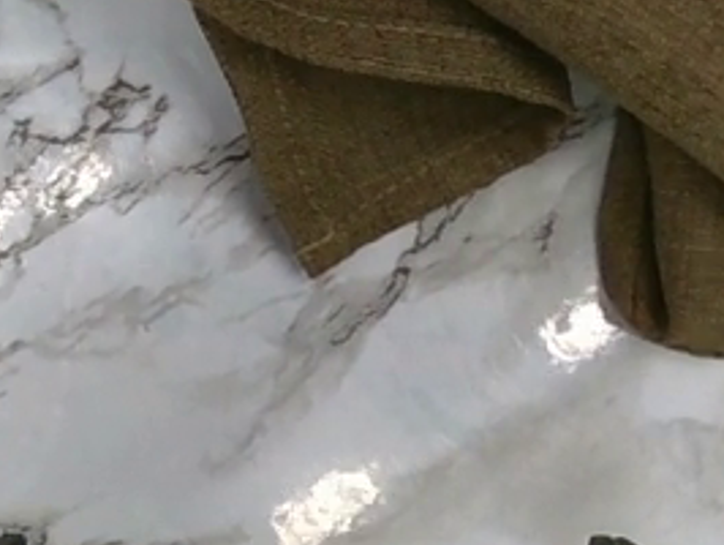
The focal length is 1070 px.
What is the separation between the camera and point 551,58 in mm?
193

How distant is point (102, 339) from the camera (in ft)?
0.686

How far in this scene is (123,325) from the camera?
0.210m

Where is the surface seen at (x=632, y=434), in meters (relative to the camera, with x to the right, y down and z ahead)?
(0.059, 0.035, 0.229)

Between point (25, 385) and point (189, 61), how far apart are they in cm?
7.0

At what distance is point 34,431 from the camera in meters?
0.209

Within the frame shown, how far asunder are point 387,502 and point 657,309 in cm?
6.8

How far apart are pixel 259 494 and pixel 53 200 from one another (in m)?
0.071

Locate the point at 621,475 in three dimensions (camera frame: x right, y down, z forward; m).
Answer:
(0.057, 0.044, 0.229)

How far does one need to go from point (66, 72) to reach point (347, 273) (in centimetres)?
6.5

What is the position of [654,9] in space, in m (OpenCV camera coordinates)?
(0.047, -0.042, 0.180)

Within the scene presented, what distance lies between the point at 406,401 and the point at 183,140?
0.068m

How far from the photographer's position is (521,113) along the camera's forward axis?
0.212 meters

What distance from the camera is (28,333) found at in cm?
20.7

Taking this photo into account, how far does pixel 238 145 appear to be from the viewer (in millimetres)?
210

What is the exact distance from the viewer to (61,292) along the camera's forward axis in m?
0.207

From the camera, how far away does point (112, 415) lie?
0.692 feet

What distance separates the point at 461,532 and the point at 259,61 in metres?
0.106
